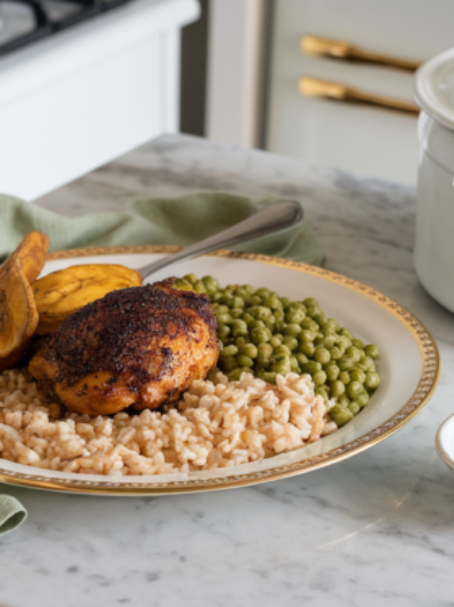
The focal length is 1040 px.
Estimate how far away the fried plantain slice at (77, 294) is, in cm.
84.1
